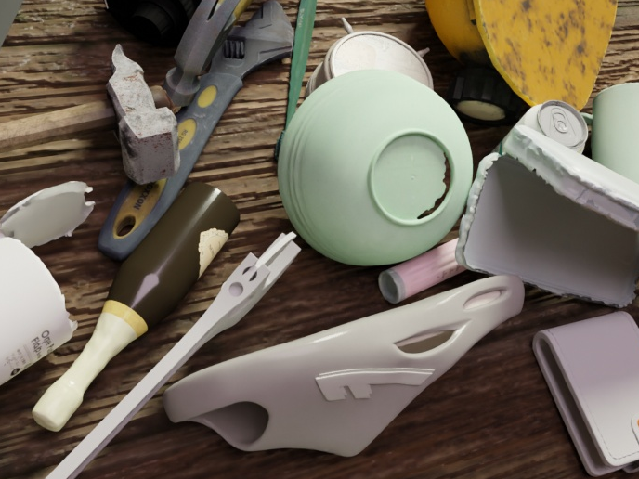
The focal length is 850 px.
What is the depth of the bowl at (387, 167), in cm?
61.8
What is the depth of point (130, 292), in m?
0.529
